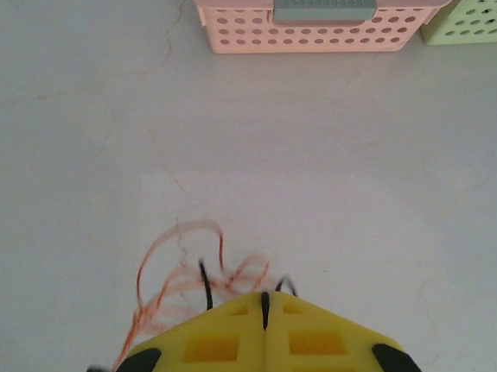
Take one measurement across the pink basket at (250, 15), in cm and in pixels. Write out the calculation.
Real size ≈ 19.4 cm
Edges: (200, 15), (433, 15)
Apparent size = 433 - 200 = 233 px
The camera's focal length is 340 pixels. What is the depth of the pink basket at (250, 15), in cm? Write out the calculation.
Depth = focal length × real size / apparent size = 340 × 19.4 / 233 = 28.3 cm
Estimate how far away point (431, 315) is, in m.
0.29
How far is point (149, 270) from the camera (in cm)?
29.0
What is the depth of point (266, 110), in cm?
32.7
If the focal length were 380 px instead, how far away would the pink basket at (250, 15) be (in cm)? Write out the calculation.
Depth = focal length × real size / apparent size = 380 × 19.4 / 233 = 31.6 cm
